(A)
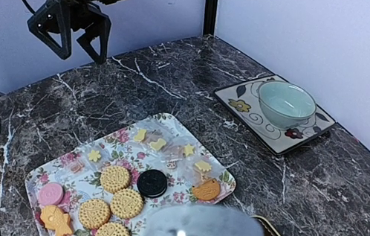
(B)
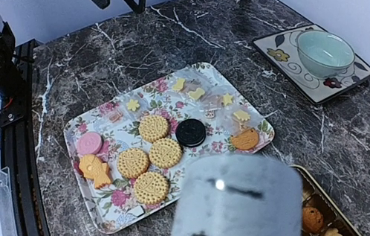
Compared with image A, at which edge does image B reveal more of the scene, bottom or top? Bottom.
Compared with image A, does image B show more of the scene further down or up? Down.
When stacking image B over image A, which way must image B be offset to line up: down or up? Down.
